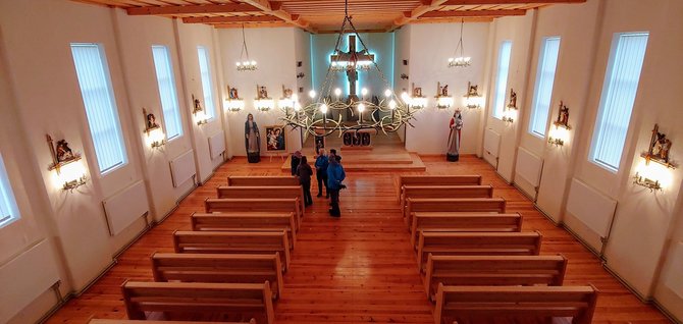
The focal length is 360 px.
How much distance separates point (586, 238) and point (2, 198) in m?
9.50

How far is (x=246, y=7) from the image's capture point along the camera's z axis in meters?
7.12

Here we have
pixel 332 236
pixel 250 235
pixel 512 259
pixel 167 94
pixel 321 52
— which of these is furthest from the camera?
pixel 321 52

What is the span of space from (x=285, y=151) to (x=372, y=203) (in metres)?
5.03

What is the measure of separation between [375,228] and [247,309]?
11.7ft

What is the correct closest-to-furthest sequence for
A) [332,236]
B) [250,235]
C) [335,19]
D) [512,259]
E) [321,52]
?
[512,259] < [250,235] < [332,236] < [335,19] < [321,52]

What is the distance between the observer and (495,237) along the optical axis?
5.61m

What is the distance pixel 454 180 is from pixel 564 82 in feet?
10.1

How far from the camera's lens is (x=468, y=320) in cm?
489

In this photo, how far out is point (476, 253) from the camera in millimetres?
5996

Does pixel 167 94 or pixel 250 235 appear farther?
pixel 167 94

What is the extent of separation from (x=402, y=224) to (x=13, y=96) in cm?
674

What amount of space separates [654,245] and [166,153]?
9.41 meters

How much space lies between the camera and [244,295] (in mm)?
4508

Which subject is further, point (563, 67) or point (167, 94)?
point (167, 94)

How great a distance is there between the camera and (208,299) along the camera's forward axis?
4539mm

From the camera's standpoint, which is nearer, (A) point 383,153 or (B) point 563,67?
(B) point 563,67

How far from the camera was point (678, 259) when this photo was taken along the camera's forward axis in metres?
4.85

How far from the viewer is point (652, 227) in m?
5.29

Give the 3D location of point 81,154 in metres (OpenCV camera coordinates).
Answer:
(-4.29, -0.13, 5.89)

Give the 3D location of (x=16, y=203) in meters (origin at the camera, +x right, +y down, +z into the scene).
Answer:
(-4.37, 0.56, 4.82)

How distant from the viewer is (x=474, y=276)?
502 cm

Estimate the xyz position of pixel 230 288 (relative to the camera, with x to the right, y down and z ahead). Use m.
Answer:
(-1.36, 1.57, 4.42)
